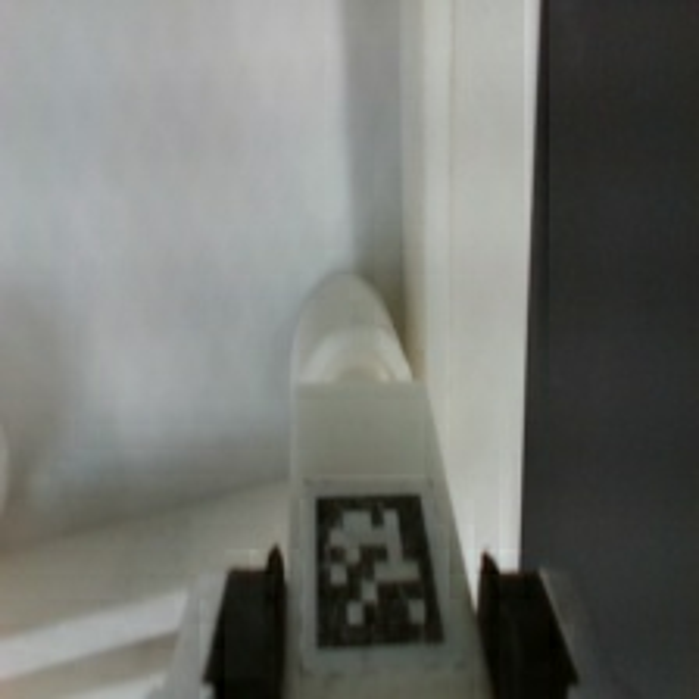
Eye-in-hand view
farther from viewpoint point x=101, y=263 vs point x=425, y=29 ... Point x=101, y=263.
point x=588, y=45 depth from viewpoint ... 5.7 inches.
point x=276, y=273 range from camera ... 5.7 inches.
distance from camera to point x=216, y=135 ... 5.3 inches.
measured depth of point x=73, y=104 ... 5.1 inches.
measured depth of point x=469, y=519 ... 5.5 inches.
